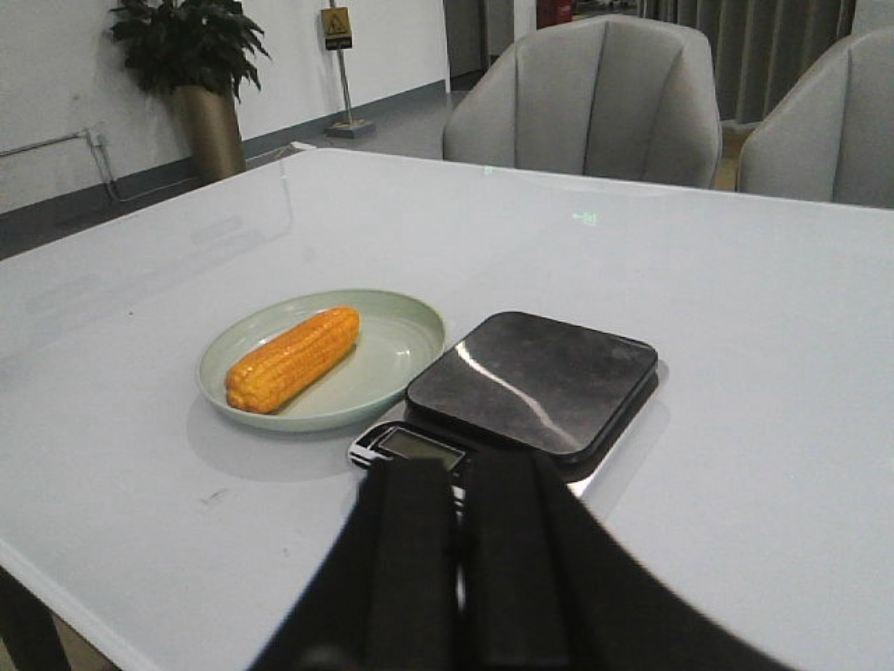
20 millimetres: is the corn wider than that?
(A) No (B) Yes
Answer:
(B) Yes
Between the plate at (x=401, y=332) and the corn at (x=281, y=369), what's the distance?
(A) 125 millimetres (B) 273 millimetres
Answer:
(A) 125 millimetres
ok so the corn and the plate, which one is further away from the camera in this shot
(A) the corn (B) the plate
Answer:
(B) the plate
